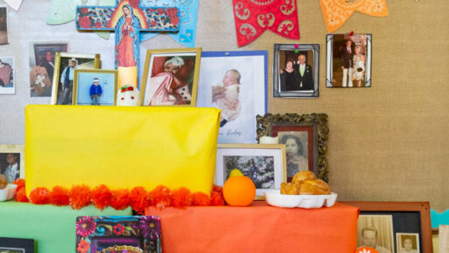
The white serving dish located at x=298, y=199 closer than 260 cm to the lens?
Answer: Yes
Point x=76, y=241 and point x=312, y=153: which is further from the camera?
Answer: Point x=312, y=153 is further away.
Camera distance of point x=246, y=227?
Answer: Roughly 147 cm from the viewpoint.
Guess how far point x=173, y=122 is from the lens.
Answer: Close to 147 cm.
